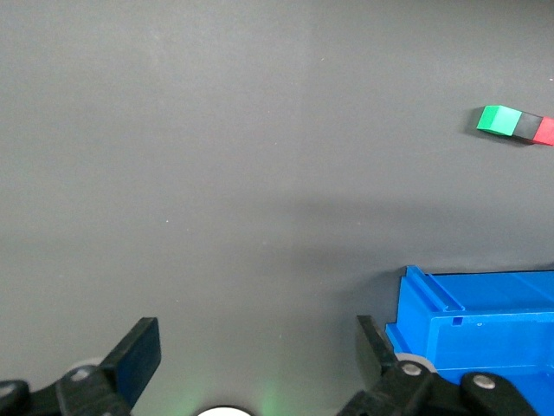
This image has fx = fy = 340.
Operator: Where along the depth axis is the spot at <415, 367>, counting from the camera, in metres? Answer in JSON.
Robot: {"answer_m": 0.105}
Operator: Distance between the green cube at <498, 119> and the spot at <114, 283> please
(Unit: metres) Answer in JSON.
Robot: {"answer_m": 0.649}
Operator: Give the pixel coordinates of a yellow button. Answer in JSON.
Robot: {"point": null}
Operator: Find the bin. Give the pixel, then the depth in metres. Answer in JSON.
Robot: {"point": [477, 321], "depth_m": 0.440}
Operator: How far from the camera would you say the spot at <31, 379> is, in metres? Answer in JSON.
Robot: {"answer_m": 0.604}
